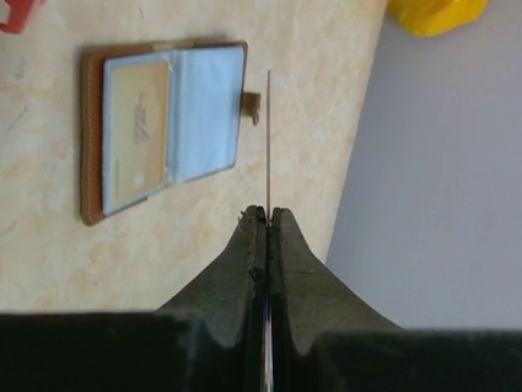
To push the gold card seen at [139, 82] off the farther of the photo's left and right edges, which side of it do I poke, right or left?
left
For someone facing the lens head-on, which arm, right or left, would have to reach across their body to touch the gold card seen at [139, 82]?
left
